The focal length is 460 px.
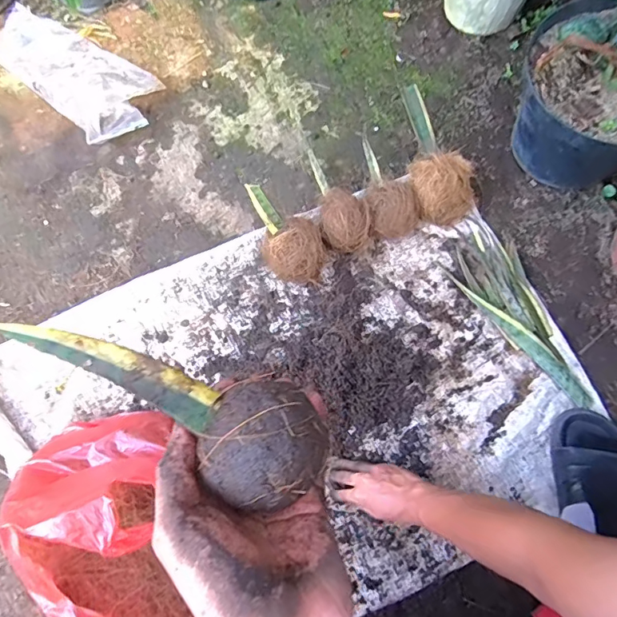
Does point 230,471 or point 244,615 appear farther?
point 230,471

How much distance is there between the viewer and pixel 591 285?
31.47 inches

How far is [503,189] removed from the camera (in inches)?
33.61

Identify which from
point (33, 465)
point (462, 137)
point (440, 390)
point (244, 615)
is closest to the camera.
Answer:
point (244, 615)

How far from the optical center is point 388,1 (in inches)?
39.53

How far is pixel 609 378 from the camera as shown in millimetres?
736

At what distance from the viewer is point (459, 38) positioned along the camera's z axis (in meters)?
0.950

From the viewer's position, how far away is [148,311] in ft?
2.624

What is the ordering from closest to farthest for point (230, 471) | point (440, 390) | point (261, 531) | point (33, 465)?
point (230, 471) < point (261, 531) < point (33, 465) < point (440, 390)

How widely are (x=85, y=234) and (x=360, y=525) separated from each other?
694 millimetres

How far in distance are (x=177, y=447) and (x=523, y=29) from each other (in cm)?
110.2

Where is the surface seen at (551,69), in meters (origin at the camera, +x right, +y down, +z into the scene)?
(0.379, -0.373, 0.712)

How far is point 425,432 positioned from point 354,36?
82.6 cm

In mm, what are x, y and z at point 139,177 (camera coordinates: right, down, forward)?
(-328, -255, 882)

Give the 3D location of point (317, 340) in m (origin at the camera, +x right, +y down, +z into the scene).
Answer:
(0.015, 0.053, 0.763)

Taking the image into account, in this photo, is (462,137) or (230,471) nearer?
(230,471)

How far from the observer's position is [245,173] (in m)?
0.875

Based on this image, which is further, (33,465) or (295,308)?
(295,308)

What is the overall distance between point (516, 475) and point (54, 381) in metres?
0.764

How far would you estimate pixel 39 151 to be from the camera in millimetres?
902

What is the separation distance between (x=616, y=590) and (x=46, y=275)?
2.948 ft

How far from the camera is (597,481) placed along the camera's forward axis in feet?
1.667

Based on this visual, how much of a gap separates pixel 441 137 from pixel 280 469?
2.742ft
